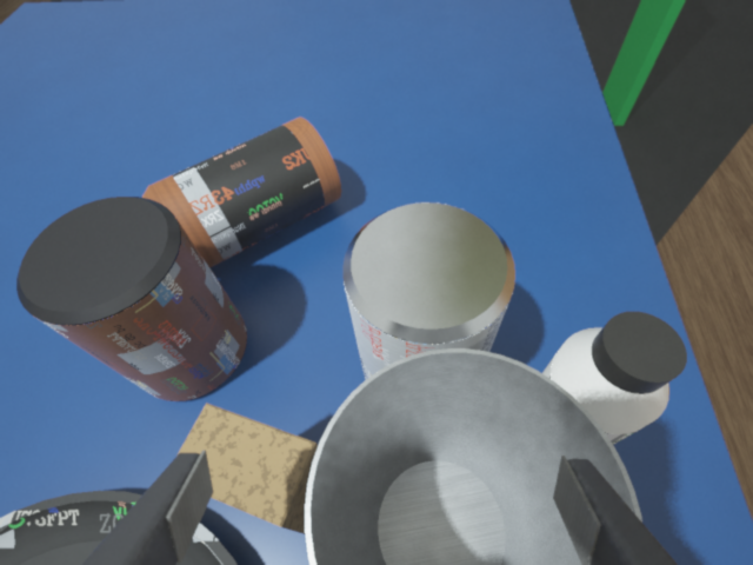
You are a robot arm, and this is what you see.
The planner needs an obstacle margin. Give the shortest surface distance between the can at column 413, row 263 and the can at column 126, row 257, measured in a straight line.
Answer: 3.1 inches
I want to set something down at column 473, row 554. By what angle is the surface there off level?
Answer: 0°
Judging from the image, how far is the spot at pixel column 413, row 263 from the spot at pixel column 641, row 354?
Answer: 3.7 inches
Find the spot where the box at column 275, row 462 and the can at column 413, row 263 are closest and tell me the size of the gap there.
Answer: 1.8 inches
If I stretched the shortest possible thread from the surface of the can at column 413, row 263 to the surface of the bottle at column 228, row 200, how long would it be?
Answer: 3.8 inches
